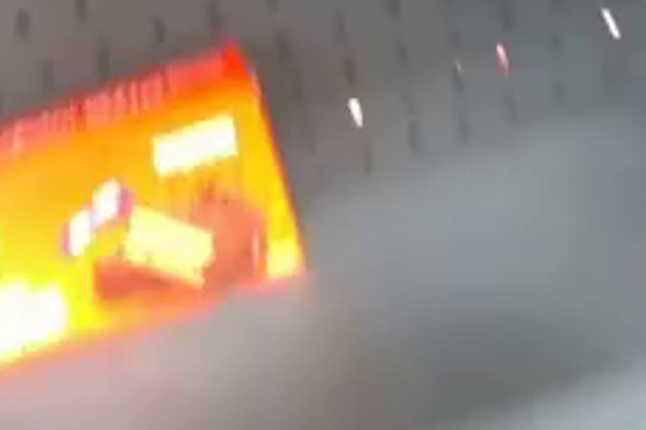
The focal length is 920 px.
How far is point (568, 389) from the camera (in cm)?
35.0
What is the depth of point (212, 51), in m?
0.390
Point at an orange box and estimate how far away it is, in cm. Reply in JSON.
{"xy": [119, 195], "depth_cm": 37.9}
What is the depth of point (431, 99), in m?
0.432
